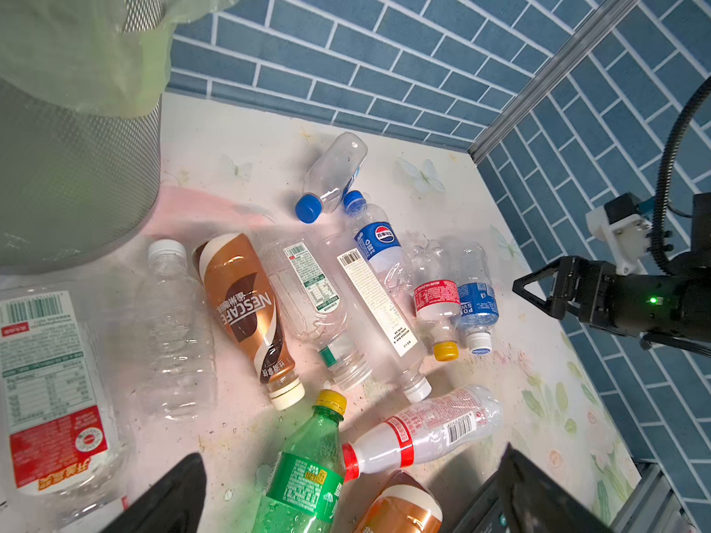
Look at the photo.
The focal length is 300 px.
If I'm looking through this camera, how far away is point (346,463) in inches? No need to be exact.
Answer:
Roughly 11 inches
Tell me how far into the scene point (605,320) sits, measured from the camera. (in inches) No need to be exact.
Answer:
Roughly 13 inches
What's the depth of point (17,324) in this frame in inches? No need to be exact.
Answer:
Roughly 7 inches
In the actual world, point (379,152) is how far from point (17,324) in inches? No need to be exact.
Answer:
Roughly 21 inches
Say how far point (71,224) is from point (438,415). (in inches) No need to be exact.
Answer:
Roughly 15 inches
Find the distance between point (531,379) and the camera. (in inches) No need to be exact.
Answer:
Roughly 20 inches
